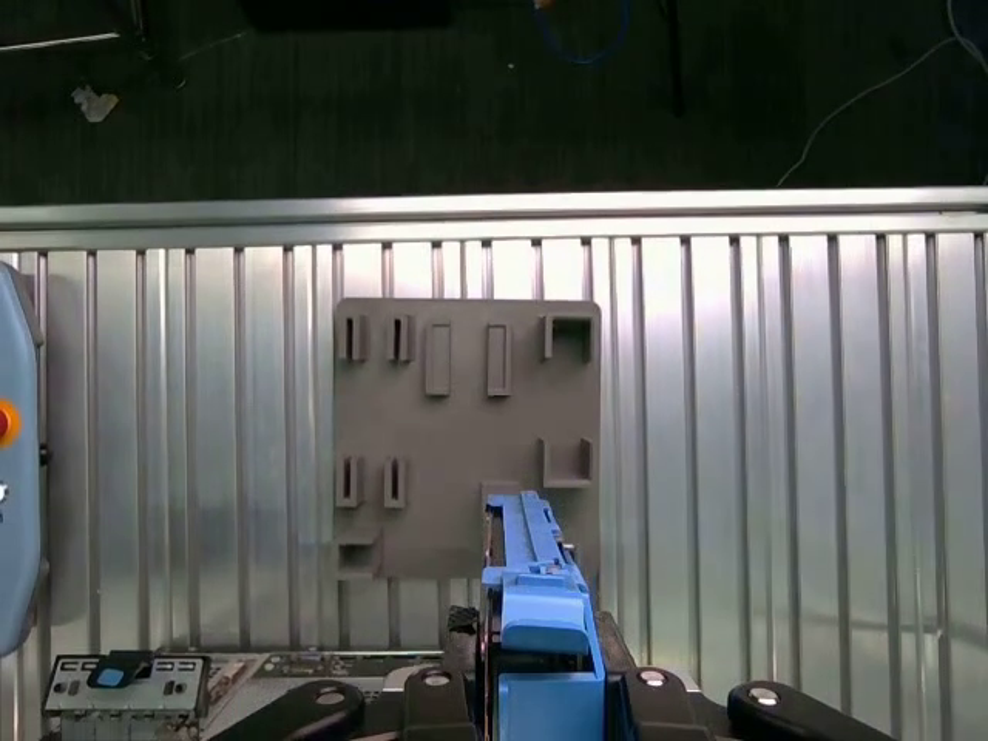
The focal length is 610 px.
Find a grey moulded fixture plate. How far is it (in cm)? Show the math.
Position in the image: (465, 402)
Endpoints: (466, 300), (466, 578)
Span in pixels = 578 - 300 = 278 px
Real span ≈ 21.6 cm
Depth = focal length × real span / span in pixels = 610 × 21.6 / 278 = 47.4 cm
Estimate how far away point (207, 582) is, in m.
0.481
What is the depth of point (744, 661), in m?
0.485
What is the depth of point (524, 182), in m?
1.306
